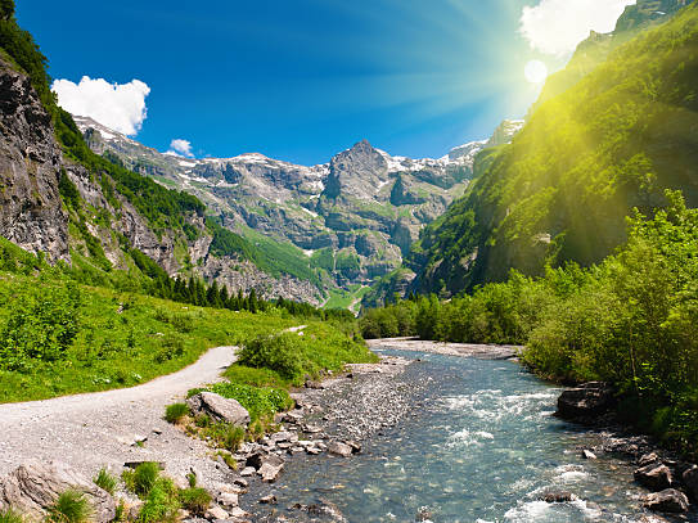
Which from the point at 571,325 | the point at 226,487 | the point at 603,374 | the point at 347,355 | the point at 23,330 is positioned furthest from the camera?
the point at 347,355

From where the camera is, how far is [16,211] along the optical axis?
77.0 metres

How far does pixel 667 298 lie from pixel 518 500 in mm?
13043

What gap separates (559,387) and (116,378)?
1532 inches

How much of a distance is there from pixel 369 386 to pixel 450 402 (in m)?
9.67

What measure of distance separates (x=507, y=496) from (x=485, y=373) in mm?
37519

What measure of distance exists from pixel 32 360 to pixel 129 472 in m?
14.2

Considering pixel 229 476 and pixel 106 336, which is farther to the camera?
pixel 106 336

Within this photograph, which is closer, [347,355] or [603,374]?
[603,374]

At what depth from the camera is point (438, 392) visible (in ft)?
123

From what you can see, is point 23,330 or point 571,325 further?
point 571,325

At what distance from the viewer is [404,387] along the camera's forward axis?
40.1 m

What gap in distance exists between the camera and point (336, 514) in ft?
44.7

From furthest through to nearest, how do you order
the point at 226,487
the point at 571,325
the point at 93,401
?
the point at 571,325, the point at 93,401, the point at 226,487

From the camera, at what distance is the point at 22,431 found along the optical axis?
13505mm

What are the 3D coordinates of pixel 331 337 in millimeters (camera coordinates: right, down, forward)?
(-3241, 13270, 64516)

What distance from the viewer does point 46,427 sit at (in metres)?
14.3

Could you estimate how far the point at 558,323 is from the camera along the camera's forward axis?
37.9 meters

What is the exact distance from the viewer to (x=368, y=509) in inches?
557

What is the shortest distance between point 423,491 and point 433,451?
16.4ft

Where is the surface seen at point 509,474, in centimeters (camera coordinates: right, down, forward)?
(758, 1009, 1759)

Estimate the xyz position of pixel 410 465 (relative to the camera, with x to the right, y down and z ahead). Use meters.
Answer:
(3.05, 10.19, 18.43)

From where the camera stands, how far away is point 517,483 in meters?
16.6
